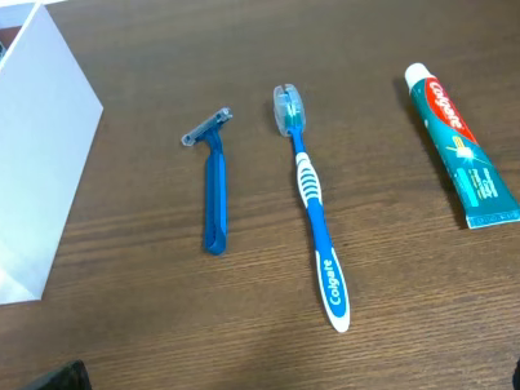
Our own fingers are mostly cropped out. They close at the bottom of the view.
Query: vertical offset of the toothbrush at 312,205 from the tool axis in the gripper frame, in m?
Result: Shift 0.023 metres down.
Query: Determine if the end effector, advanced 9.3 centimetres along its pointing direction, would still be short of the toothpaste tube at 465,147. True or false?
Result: True.
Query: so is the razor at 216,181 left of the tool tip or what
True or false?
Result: True.
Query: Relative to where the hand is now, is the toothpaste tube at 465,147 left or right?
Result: The toothpaste tube at 465,147? right.
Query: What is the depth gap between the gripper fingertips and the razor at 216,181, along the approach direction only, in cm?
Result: About 20.4 centimetres.
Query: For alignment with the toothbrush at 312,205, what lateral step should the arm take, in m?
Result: Around 0.012 metres to the right.
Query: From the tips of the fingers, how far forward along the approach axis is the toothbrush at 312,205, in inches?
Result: I'd say 6.8 inches.
